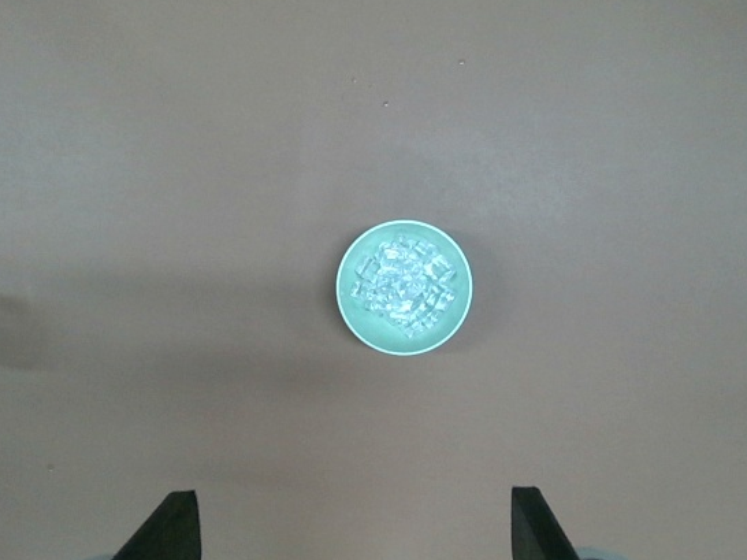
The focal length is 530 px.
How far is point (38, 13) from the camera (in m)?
0.54
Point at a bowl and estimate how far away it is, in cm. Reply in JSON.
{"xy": [350, 288], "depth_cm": 55.5}
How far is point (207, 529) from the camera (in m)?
0.63
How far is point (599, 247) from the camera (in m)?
0.57
